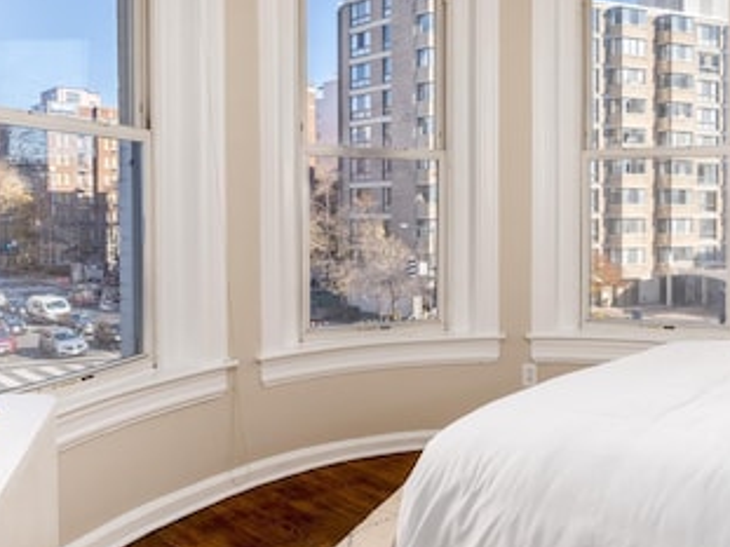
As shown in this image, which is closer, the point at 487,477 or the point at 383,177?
the point at 487,477

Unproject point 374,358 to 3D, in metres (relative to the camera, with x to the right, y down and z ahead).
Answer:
(0.06, 0.37, 3.31)

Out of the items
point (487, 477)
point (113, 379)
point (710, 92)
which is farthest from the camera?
point (710, 92)

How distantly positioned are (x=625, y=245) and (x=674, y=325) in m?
0.43

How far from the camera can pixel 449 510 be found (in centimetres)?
139

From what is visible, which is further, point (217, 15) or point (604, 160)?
point (604, 160)

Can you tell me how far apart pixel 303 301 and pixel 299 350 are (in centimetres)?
23

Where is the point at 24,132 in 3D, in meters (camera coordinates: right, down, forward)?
(-0.99, -0.42, 2.28)

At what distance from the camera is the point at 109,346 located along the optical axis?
2.64 meters

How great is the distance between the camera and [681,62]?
3.12m

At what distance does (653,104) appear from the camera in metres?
3.18

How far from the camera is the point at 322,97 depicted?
3233mm

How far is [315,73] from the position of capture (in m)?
3.22

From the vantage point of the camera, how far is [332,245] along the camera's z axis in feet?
10.8

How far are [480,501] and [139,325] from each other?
1728 mm

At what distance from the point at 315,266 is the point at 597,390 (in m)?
1.84

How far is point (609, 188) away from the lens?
330cm

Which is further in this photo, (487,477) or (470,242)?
(470,242)

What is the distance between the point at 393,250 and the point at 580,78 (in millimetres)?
1194

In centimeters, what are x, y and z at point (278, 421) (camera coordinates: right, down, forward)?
(-34, 60, 311)

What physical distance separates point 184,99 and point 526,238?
5.29ft

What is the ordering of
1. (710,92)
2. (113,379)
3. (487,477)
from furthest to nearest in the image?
(710,92)
(113,379)
(487,477)

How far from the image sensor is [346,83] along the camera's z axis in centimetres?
328
